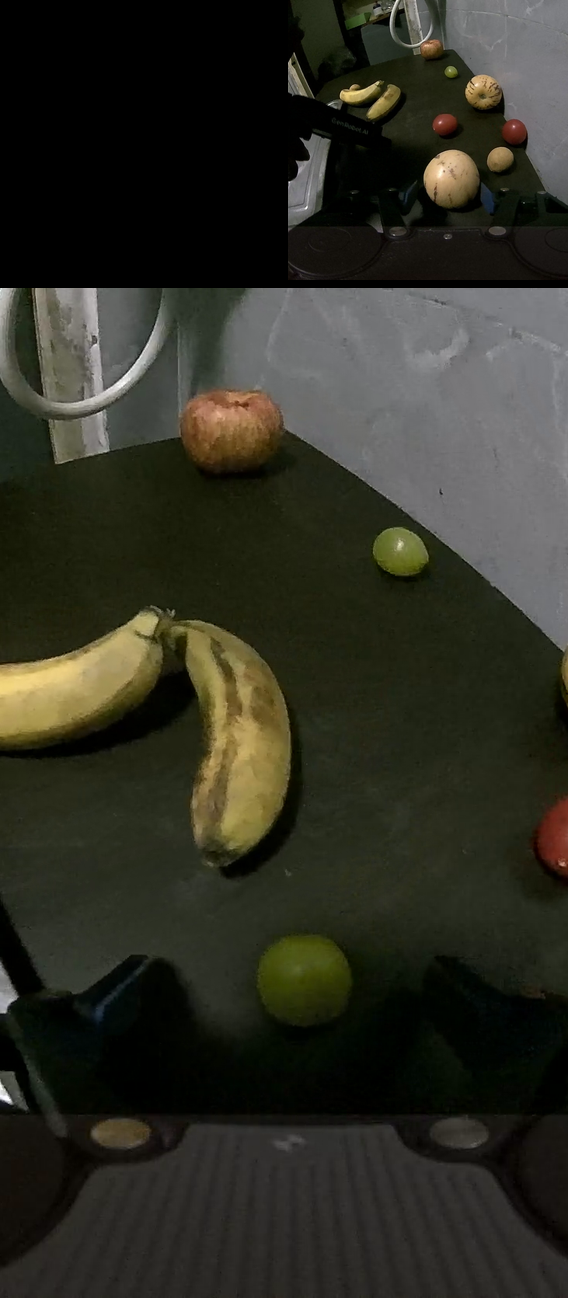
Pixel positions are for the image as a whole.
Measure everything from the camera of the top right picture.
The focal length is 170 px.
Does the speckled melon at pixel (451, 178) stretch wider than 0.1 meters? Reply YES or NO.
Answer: NO
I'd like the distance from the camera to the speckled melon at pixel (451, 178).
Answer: Looks like 0.132 meters.
